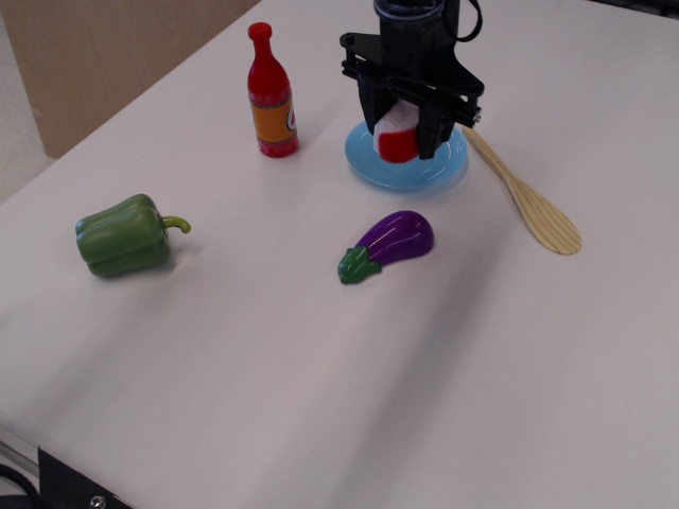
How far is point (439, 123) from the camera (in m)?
0.40
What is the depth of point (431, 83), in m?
0.39
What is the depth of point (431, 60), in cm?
39.4
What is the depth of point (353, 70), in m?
0.43
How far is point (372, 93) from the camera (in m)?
0.42
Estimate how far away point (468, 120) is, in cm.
39.6
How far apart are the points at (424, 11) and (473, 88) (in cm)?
5.5
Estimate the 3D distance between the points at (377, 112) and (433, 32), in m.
0.08
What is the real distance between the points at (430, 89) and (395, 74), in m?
0.03
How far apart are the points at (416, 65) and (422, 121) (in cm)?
3.9
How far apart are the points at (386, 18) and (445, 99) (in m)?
0.06
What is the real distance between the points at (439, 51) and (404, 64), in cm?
2.7
